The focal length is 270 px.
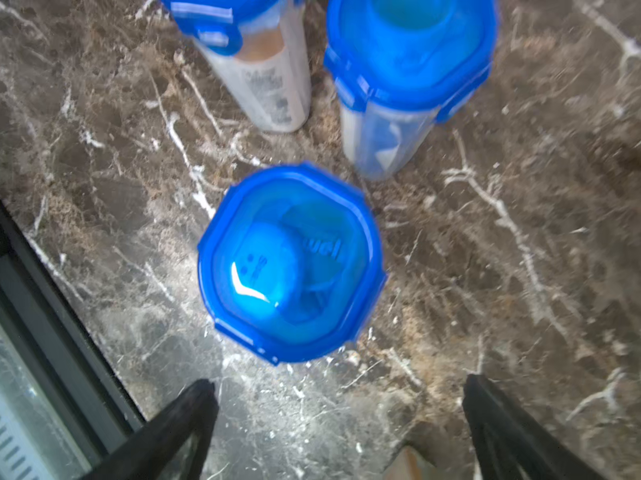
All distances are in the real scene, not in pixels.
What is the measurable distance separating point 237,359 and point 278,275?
0.601 feet

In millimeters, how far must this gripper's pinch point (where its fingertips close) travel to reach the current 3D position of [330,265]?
50

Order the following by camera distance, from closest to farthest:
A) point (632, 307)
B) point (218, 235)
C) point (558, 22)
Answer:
1. point (218, 235)
2. point (632, 307)
3. point (558, 22)

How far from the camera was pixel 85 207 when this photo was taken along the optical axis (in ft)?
0.98

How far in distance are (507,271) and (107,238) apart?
40.6cm

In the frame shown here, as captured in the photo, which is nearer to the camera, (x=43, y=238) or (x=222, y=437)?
(x=222, y=437)

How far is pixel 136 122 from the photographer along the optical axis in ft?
0.98

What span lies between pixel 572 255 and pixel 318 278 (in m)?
0.28

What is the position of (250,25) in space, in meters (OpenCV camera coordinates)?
(-0.037, -0.108, 0.147)

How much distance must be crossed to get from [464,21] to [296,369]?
10.78 inches

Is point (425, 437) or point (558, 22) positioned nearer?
point (425, 437)

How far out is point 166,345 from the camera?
0.28m

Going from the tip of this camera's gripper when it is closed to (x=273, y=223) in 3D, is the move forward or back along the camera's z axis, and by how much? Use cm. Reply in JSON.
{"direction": "forward", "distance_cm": 3.5}

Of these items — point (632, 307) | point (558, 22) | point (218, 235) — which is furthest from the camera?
point (558, 22)

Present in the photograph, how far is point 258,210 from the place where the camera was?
0.13 meters

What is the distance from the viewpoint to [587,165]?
255 mm

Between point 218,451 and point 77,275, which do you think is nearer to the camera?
point 218,451

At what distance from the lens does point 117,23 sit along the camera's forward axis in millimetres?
312

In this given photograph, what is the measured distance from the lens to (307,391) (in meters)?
0.26

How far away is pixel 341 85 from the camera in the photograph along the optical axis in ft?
0.46

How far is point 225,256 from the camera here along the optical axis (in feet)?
0.42

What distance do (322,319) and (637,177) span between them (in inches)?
14.12

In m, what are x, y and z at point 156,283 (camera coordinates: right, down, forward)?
(-0.163, 0.041, 0.284)

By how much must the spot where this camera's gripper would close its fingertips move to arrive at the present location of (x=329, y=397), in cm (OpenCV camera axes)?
(0.2, 9.1, 16.4)

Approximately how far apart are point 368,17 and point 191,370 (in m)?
0.30

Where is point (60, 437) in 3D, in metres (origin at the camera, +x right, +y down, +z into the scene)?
(-0.245, 0.175, 0.274)

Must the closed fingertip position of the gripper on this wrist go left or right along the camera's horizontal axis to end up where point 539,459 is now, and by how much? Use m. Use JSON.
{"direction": "right", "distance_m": 0.042}
